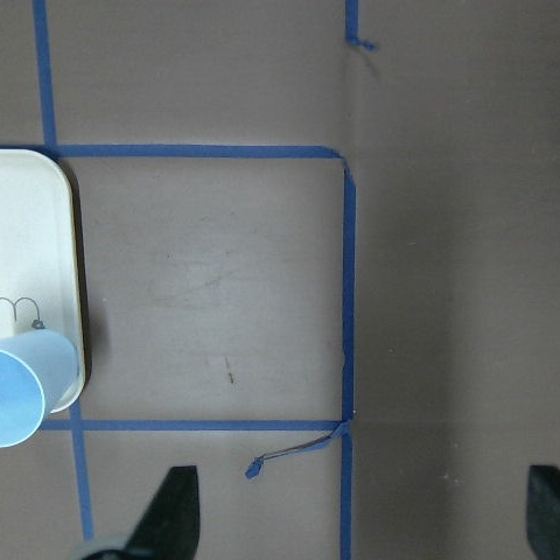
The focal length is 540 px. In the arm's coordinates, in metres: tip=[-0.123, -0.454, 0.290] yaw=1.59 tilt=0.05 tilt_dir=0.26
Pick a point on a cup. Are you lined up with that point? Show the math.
Cup: at (8, 384)
Spot straight below the gripper: (339, 294)
Error right in the picture ~ -0.275 m
Error up in the picture ~ -0.066 m
Picture right, in the arm's axes = (cos(yaw), sin(yaw)) = (cos(1.59), sin(1.59)) = (-0.019, 1.000)
Picture up, in the arm's axes = (-sin(yaw), cos(yaw)) = (-1.000, -0.019)
Move = error right * picture right + error up * picture up = -0.275 * (-0.019, 1.000) + (-0.066) * (-1.000, -0.019) = (0.071, -0.274) m
Goal = tip + move = (-0.123, -0.454) + (0.071, -0.274) = (-0.052, -0.728) m
Distance to move = sqrt(0.071**2 + (-0.274)**2) = 0.283 m
Lined up (within 0.02 m)? 0.283 >= 0.02, so no
